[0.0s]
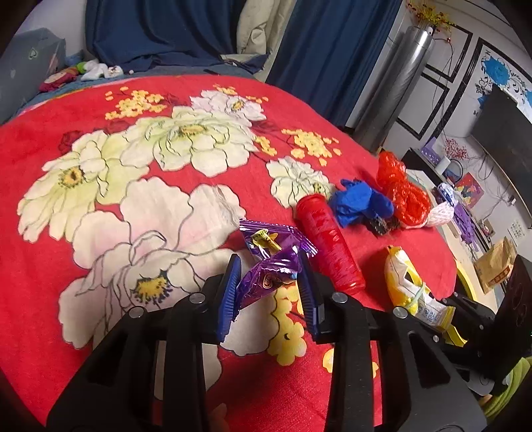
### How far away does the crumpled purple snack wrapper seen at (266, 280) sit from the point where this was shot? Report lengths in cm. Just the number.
10.9

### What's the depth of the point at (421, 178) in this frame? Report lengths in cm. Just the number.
102.2

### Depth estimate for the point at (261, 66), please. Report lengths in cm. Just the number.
123.5

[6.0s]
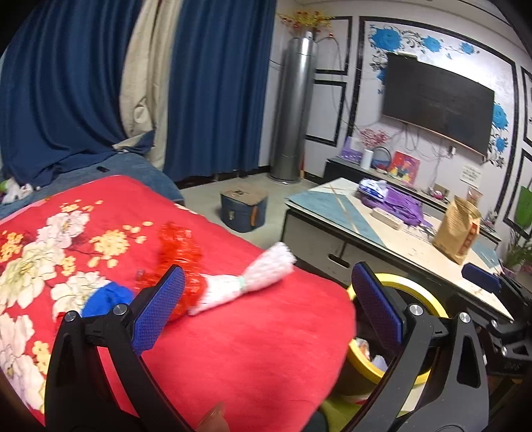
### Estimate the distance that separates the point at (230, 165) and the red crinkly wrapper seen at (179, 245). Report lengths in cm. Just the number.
204.1

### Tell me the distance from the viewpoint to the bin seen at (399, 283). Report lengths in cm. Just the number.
37.1

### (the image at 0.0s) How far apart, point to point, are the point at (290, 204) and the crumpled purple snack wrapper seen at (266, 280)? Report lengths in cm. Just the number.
10.6

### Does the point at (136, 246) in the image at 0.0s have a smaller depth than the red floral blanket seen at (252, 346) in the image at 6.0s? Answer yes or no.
Yes.

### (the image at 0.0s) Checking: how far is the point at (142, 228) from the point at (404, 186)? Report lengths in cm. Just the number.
29.2

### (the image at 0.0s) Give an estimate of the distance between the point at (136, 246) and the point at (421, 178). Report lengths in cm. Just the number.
143.1

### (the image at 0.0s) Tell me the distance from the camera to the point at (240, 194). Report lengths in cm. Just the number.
18.2

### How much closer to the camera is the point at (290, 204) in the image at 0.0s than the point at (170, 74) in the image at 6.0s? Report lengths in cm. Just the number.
110.4

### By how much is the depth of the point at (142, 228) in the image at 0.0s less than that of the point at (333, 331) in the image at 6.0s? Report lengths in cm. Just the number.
6.9

